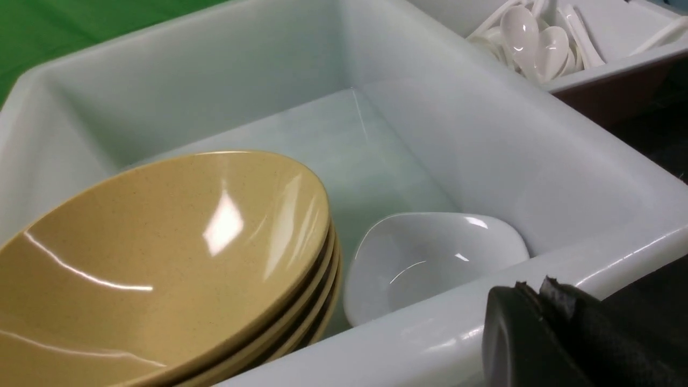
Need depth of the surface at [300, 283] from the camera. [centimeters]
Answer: 25.9 cm.
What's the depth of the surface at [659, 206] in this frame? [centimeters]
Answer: 22.5 cm.
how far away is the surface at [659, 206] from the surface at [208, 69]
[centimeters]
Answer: 51.3 cm.
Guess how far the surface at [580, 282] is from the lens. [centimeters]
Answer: 20.5 cm.
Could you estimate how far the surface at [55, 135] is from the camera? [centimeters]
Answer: 51.1 cm.
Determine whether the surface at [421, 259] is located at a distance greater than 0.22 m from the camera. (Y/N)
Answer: Y.
